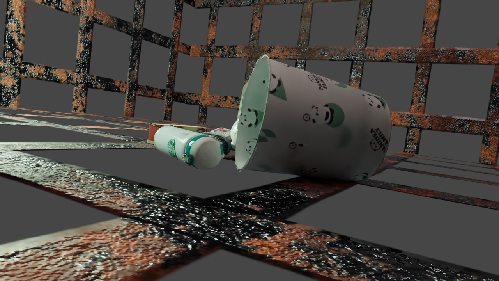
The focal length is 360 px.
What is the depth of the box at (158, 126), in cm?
105.8
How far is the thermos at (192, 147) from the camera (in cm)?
71.1
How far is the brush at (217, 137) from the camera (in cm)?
92.5
